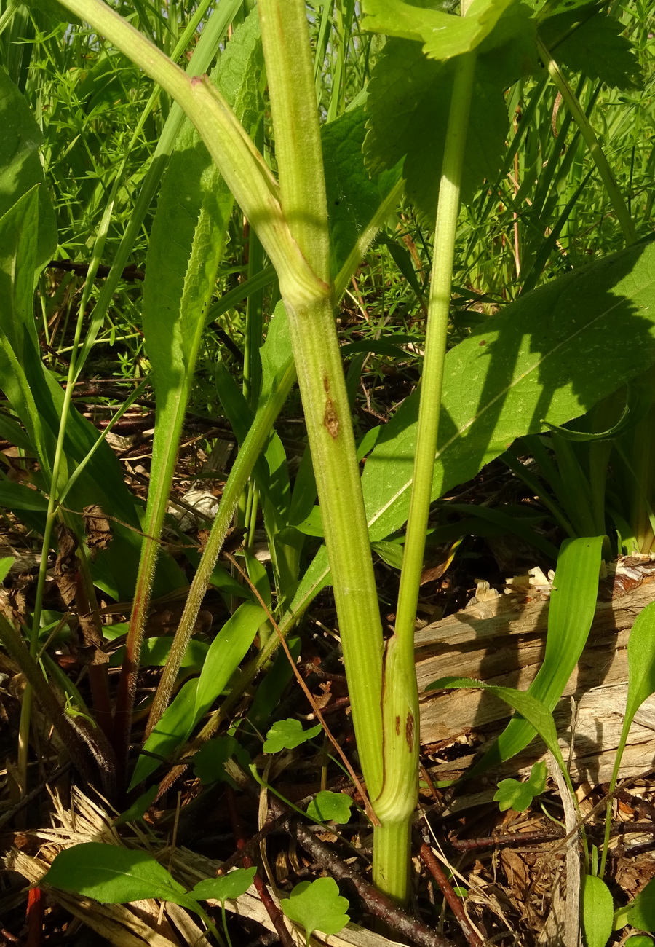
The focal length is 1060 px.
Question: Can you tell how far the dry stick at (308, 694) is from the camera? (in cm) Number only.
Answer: 39.5

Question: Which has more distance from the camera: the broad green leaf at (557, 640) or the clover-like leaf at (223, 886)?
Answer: broad green leaf

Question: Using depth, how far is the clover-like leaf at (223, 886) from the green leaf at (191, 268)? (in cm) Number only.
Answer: 23.1

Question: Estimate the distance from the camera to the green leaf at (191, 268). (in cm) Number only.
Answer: 42.0

